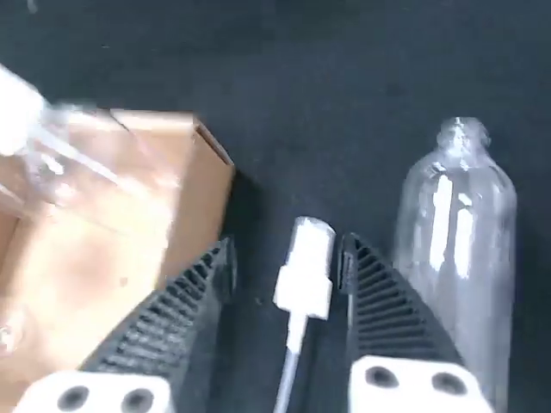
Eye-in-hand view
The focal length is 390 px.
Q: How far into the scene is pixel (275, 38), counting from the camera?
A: I'd estimate 9.5 inches.
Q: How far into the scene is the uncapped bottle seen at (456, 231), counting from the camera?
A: I'd estimate 6.2 inches.
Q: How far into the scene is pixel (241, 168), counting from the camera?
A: I'd estimate 8.7 inches.
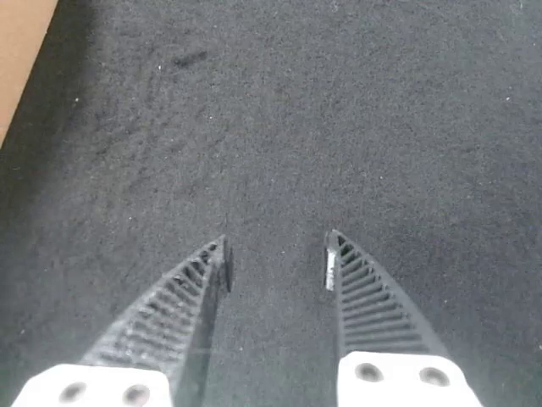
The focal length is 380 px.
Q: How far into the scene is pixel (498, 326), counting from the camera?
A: I'd estimate 6.7 inches.
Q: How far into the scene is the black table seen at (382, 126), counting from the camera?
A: I'd estimate 7.7 inches.
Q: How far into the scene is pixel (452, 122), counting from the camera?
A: I'd estimate 7.6 inches.
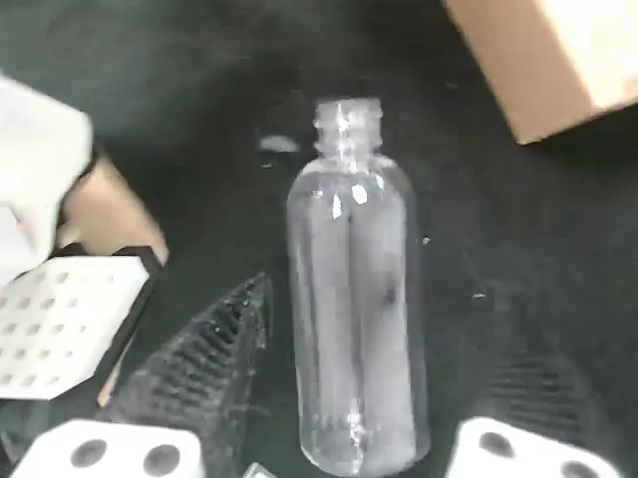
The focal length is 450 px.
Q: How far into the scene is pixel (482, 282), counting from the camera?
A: I'd estimate 6.9 inches.
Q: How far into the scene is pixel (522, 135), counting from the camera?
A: I'd estimate 6.7 inches.
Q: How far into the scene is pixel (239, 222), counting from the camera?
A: I'd estimate 7.1 inches.
